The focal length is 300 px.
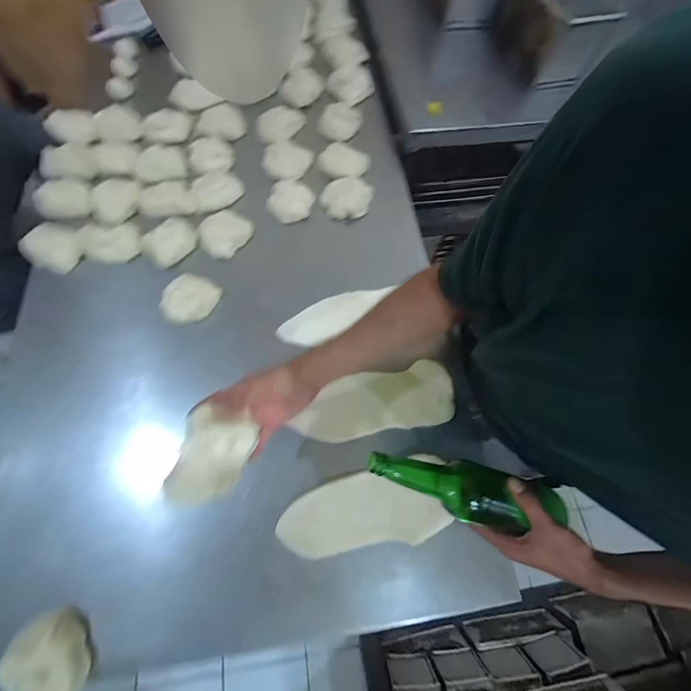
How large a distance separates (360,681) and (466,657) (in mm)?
573

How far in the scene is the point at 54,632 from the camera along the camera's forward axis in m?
0.432

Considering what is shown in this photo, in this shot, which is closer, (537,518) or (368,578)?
(537,518)

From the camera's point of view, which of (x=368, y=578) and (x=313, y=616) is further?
(x=368, y=578)

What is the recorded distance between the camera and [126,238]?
2.165 ft

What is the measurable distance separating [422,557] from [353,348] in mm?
430

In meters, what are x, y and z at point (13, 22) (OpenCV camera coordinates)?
(-1.156, -1.126, 1.045)

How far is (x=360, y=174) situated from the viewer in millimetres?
758

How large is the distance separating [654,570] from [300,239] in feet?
2.553

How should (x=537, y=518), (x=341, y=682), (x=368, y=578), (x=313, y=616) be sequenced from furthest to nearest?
(x=341, y=682) → (x=368, y=578) → (x=313, y=616) → (x=537, y=518)

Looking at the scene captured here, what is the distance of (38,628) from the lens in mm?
428

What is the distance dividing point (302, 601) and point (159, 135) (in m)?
1.066

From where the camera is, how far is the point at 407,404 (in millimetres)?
579

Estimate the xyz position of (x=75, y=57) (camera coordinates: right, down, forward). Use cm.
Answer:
(-104.5, -111.7, 116.1)

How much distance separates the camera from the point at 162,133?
0.760 m

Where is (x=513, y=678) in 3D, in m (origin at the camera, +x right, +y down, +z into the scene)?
(0.450, 0.891, 0.803)

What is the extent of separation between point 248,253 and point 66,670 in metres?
0.733

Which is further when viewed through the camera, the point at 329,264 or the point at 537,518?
the point at 329,264

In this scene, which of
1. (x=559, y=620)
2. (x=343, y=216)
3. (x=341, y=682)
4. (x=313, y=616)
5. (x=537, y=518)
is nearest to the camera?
(x=537, y=518)

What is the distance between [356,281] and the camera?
30.39 inches

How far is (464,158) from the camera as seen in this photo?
868 mm

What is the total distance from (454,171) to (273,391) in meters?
0.909

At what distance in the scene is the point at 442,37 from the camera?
0.845m
